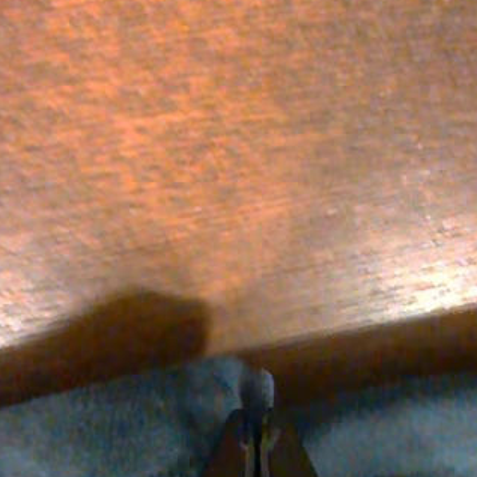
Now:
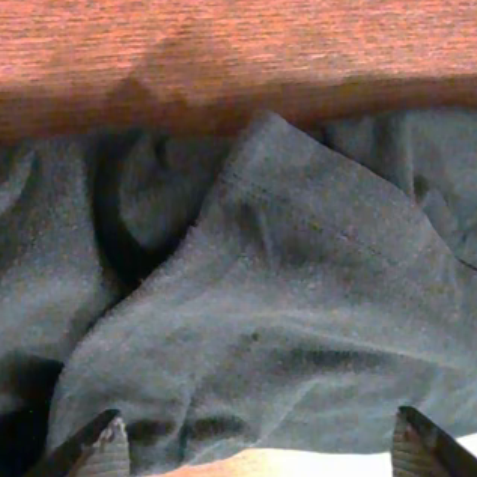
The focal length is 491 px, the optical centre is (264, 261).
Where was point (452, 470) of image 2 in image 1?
on the gripper
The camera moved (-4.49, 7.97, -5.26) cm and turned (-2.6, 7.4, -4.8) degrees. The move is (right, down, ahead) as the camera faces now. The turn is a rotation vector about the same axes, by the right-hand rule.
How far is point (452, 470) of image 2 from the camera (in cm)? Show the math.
Same point in image 1: it moves with the camera, so can't triangulate
Depth: about 6.8 cm
